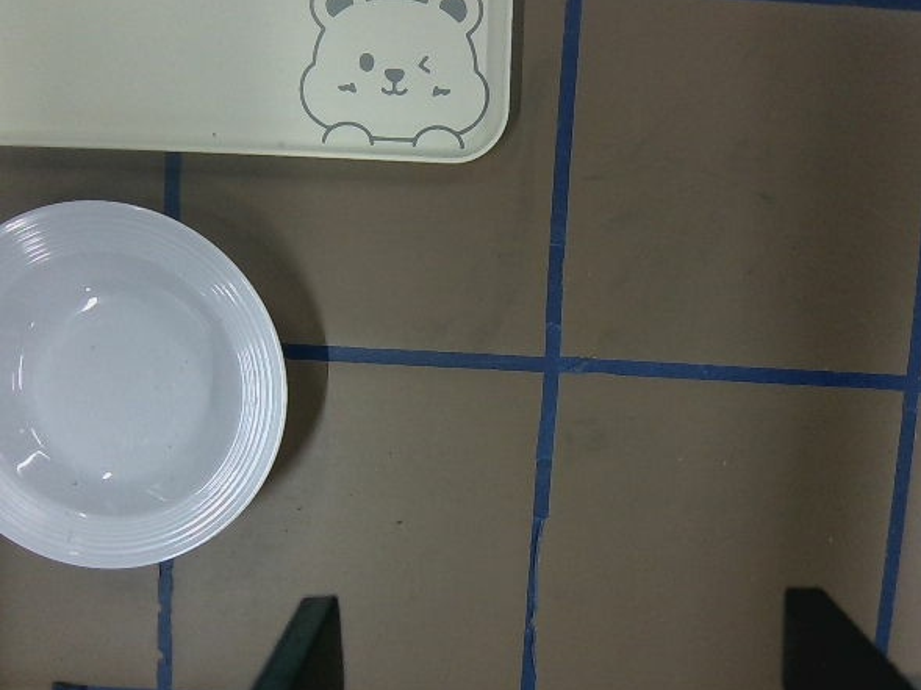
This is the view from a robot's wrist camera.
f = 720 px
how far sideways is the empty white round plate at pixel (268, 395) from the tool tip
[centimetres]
15.8 cm to the left
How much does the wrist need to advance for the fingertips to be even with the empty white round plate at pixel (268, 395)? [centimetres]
28.8 cm
